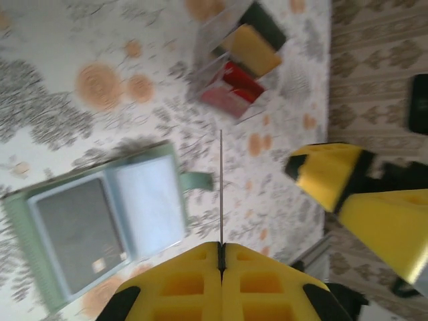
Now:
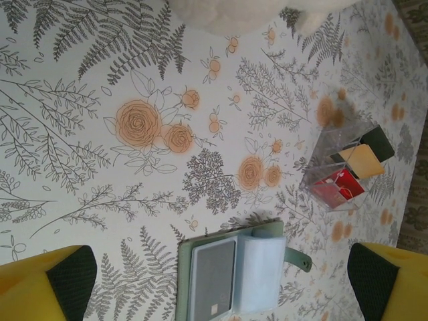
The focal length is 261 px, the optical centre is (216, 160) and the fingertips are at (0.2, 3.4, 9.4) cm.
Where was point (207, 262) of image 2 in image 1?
[61, 213]
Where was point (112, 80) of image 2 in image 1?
out of view
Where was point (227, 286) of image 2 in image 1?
[110, 234]
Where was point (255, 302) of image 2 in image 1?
[154, 240]
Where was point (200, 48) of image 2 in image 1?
out of view
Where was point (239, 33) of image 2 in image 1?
out of view
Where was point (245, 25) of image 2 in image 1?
out of view
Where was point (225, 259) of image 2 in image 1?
[92, 203]
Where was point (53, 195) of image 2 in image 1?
out of view
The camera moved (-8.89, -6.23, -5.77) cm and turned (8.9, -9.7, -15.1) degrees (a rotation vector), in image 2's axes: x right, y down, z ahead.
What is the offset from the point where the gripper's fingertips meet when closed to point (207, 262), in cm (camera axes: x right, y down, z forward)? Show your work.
Match in image 1: (61, 213)
Lens distortion: small
Without the rotation = (61, 213) rotated by (-8.9, 9.7, 15.1) degrees = (99, 215)
Disparity in x = 99 - 207 = -108 px
Pixels from centre = 99 - 216 = -117 px
Depth = (focal length · move right - pixels from centre · move ahead) / disparity = (261 · (-8.89) - (-117) · (-5.77)) / (-108) = (-2320.29 - 675.09) / (-108) = -2995.38 / (-108) = 27.7 cm
Right of the camera = (x - centre x) · depth / focal length = (207 - 216) · 27.7 / 261 = -1.0 cm
Down from the camera = (y - centre y) · depth / focal length = (262 - 160) · 27.7 / 261 = 10.8 cm
From the fingertips = (right, down, depth) - fingertips = (-1.0, 10.8, 27.7) - (0.2, 3.4, 9.4) = (-1.2, 7.4, 18.3) cm
Between the fingers? no
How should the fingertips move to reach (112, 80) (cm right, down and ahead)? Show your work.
Match in image 1: out of view, so can't triangulate
Depth ≈ 20.4 cm
Right of the camera = (x - centre x) · depth / focal length = (112 - 216) · 20.4 / 261 = -8.1 cm
Down from the camera = (y - centre y) · depth / focal length = (80 - 160) · 20.4 / 261 = -6.3 cm
From the fingertips = (right, down, depth) - fingertips = (-8.1, -6.3, 20.4) - (0.2, 3.4, 9.4) = (-8.3, -9.7, 11.0) cm
Between the fingers? no
